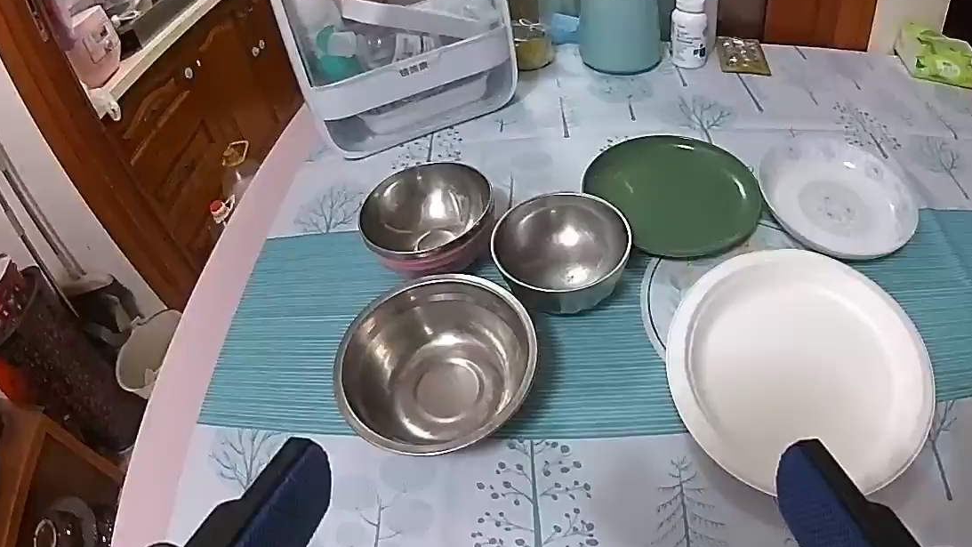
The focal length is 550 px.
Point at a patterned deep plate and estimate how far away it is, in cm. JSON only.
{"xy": [841, 209], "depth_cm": 50.1}
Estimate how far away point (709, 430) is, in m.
0.356
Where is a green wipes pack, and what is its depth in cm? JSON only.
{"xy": [939, 55], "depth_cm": 64.9}
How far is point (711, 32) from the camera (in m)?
0.685
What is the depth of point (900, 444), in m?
0.333
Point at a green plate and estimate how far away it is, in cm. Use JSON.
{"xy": [672, 196], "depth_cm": 52.0}
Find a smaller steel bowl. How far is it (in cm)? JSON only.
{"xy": [561, 249], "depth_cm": 45.7}
